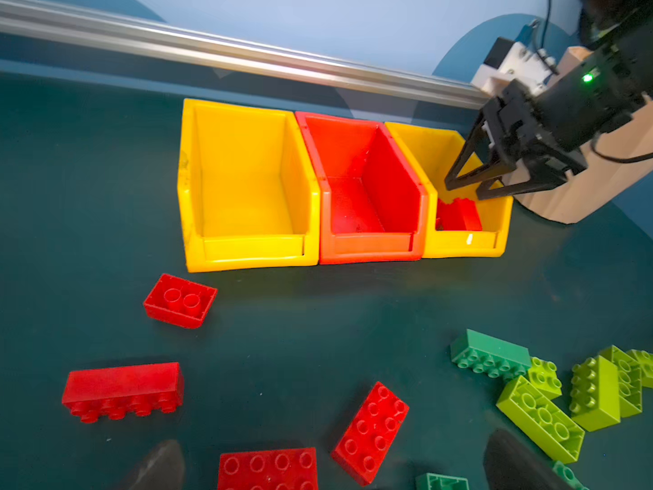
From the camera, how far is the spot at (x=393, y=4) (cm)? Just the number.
50
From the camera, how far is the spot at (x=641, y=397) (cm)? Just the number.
31
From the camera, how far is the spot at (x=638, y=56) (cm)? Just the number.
21
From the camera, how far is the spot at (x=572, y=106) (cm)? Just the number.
24
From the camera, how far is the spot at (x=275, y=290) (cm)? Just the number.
29
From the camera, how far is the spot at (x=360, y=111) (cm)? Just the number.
58
